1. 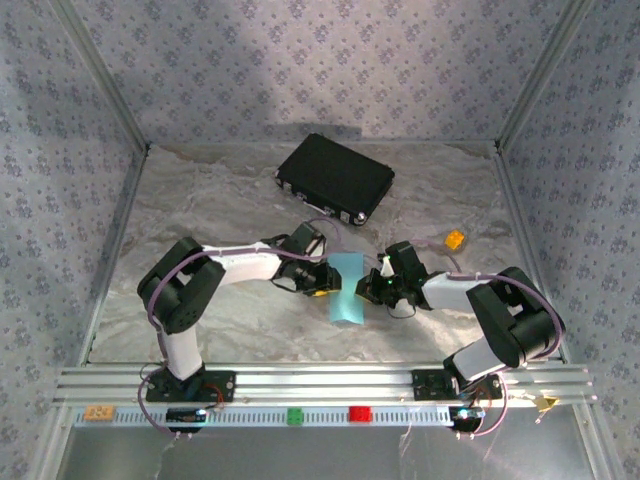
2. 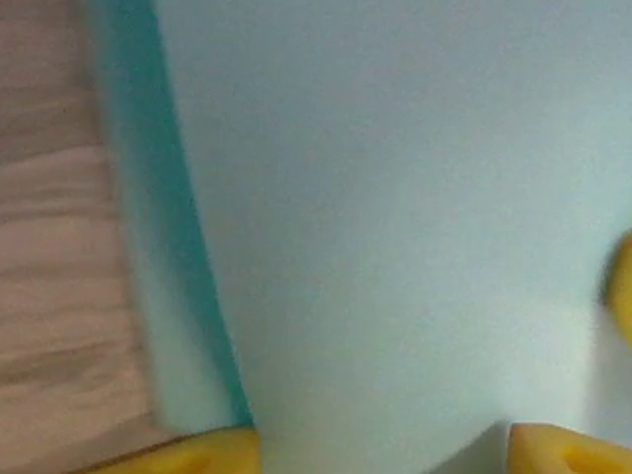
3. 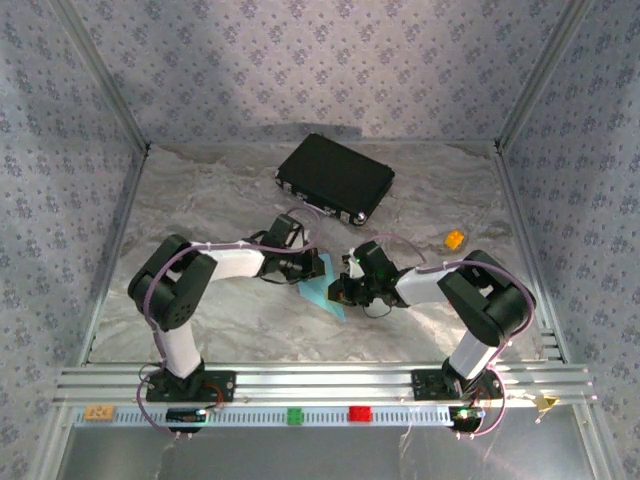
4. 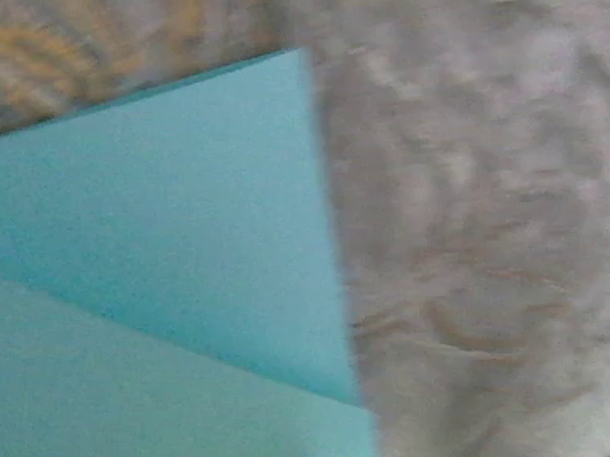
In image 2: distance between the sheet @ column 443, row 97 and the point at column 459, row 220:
18 millimetres
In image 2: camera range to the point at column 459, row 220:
100 millimetres
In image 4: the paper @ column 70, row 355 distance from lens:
69 millimetres
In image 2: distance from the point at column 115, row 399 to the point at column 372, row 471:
43 millimetres
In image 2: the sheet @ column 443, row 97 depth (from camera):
90 millimetres
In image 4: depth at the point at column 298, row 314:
97 millimetres
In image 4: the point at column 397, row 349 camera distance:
122 millimetres
